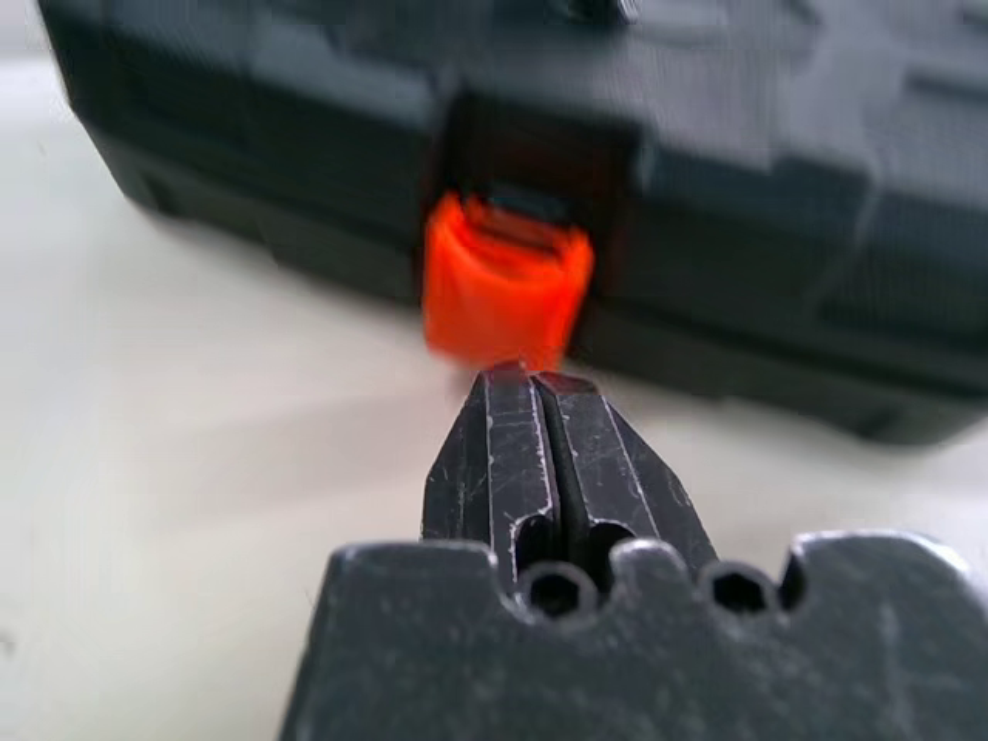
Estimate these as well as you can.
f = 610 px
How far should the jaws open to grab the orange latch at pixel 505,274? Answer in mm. 31 mm
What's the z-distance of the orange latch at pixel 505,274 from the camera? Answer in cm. 11.1 cm
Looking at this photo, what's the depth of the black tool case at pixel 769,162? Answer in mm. 106 mm
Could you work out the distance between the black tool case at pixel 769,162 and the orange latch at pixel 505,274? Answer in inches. 2.0 in
